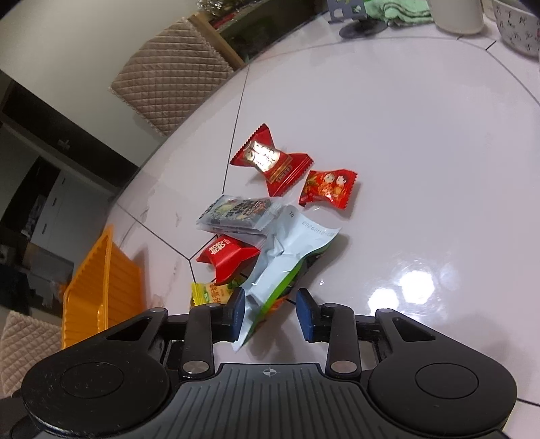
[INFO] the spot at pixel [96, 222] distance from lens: 2.274 m
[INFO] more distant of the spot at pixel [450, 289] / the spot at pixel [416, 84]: The spot at pixel [416, 84]
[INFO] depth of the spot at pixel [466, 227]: 0.131 m
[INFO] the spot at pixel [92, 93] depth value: 0.862 m
